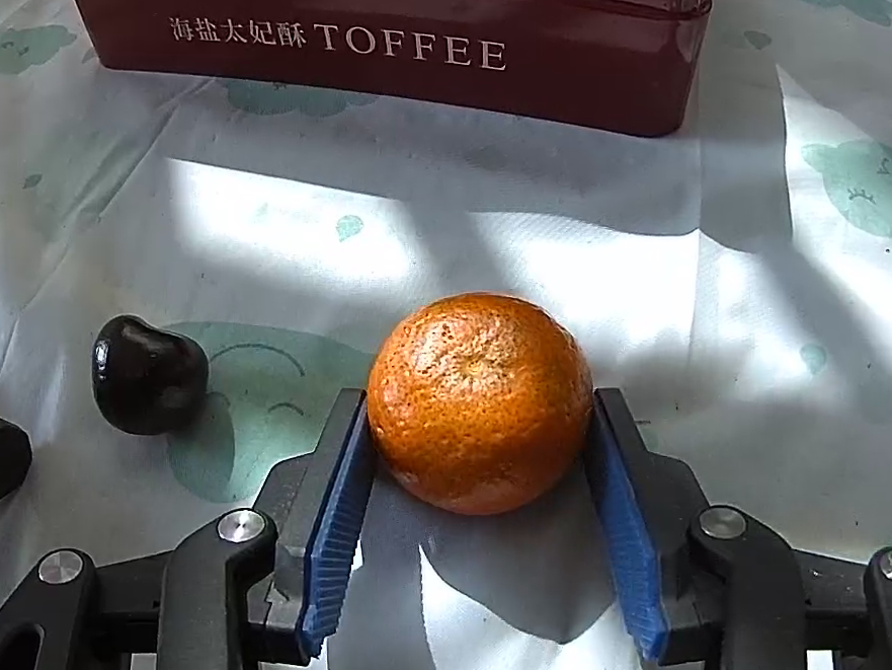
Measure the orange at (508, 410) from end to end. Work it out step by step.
Real size ≈ 3.9 cm
Opposite edges: (370, 376), (585, 430)
Size in the image = √((585 - 370)² + (430 - 376)²) = 222 px
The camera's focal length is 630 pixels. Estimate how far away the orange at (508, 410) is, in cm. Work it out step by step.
Distance = focal length · real size / size in the image = 630 · 3.9 / 222 = 11.1 cm
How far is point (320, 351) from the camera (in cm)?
14.0
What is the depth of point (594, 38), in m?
0.163
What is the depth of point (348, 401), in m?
0.112
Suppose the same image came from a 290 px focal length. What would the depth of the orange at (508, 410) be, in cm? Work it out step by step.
Distance = focal length · real size / size in the image = 290 · 3.9 / 222 = 5.1 cm
